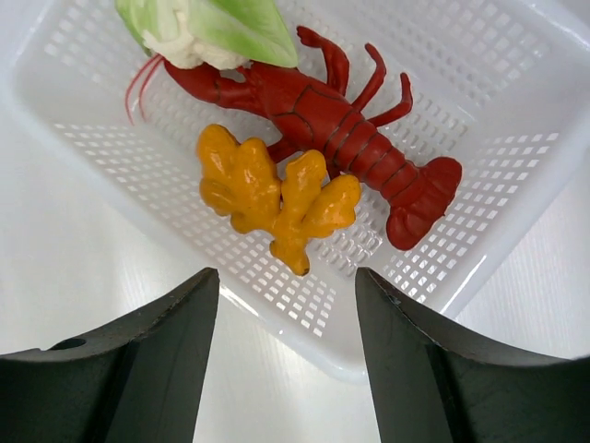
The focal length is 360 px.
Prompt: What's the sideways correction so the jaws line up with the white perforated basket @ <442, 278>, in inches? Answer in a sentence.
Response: The lateral move that lines the hand up with the white perforated basket @ <442, 278> is 4.0 inches to the right.

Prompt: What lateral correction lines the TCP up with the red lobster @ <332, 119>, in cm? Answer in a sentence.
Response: The TCP must translate sideways to align with the red lobster @ <332, 119>, by 3.1 centimeters to the right.

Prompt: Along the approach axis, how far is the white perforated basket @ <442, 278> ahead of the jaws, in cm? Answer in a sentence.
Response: Along the gripper's pointing direction, the white perforated basket @ <442, 278> lies ahead of the fingertips by 4.5 centimeters.

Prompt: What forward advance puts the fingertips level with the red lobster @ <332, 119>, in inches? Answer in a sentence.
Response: The axial distance from the jaws to the red lobster @ <332, 119> is 5.7 inches.

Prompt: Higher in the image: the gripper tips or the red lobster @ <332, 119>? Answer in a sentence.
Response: The red lobster @ <332, 119> is higher in the image.

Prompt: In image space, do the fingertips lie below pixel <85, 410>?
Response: No.

